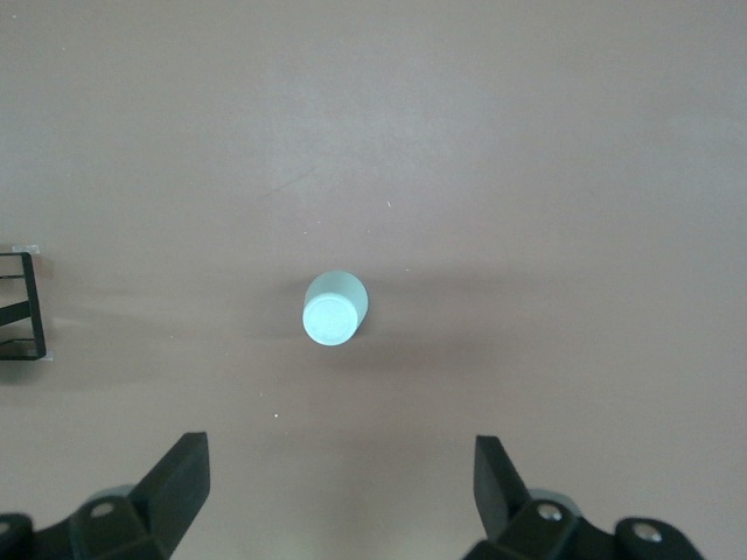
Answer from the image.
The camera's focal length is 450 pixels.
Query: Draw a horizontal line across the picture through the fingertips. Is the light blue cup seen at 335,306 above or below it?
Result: Above.
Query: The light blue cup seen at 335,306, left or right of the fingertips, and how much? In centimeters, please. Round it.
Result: Left: 3 cm.
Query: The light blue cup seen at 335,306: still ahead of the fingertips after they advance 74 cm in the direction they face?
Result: No.
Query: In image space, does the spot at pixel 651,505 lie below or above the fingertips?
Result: Below.
